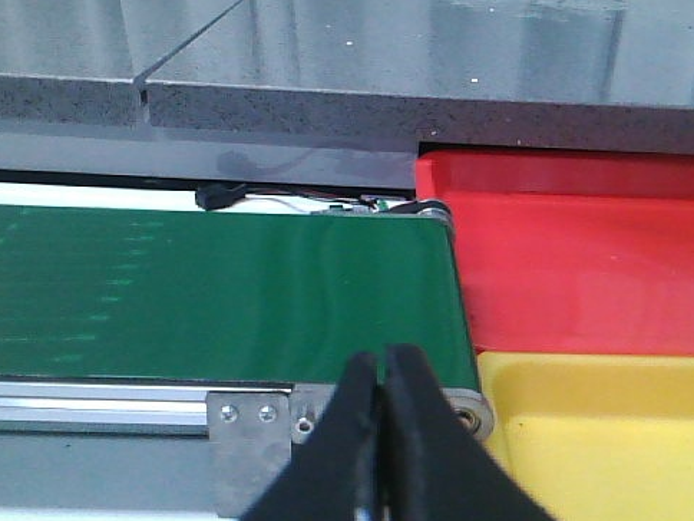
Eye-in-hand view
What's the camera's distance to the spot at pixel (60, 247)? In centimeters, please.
~37.9 centimeters
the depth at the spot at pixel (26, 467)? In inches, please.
~13.1 inches
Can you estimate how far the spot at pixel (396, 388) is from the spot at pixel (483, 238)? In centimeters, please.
~43.7 centimeters
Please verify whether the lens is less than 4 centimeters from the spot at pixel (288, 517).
no
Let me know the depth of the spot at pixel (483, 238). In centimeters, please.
~52.3 centimeters
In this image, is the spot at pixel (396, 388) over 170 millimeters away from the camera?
no
